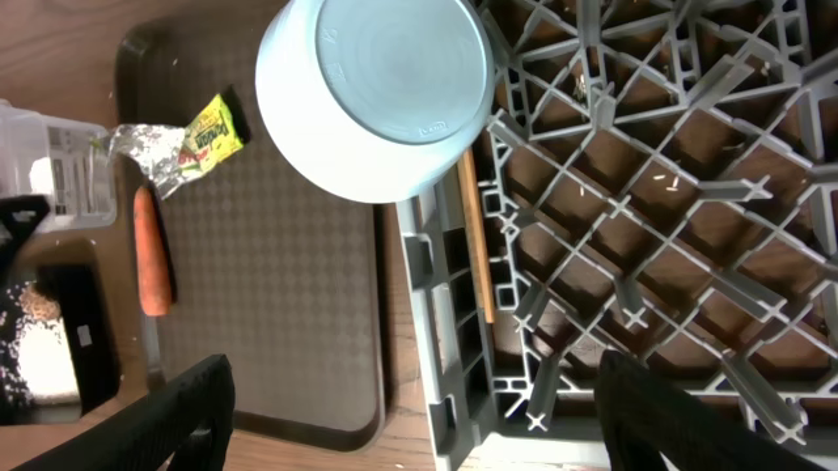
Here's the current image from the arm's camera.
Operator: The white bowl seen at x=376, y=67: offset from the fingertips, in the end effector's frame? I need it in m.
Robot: left: 0.02 / up: 0.06 / forward: 0.12
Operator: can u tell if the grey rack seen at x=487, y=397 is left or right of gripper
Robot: right
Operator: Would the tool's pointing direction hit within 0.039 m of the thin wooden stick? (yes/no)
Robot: no
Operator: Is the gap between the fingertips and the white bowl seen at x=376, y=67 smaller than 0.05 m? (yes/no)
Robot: no
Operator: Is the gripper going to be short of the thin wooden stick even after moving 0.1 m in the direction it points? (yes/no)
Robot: yes
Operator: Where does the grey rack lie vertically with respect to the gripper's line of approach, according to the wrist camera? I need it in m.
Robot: down: 0.16
